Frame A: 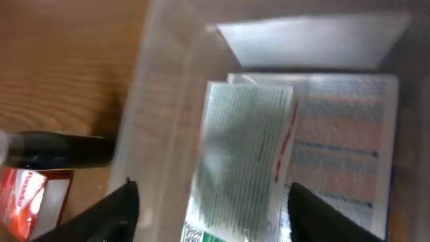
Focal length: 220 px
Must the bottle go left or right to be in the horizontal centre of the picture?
right
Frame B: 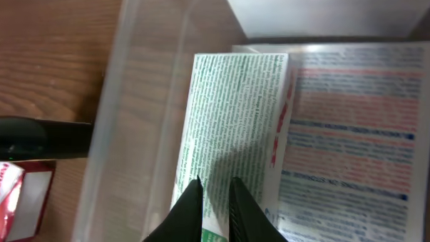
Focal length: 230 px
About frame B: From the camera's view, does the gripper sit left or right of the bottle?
right
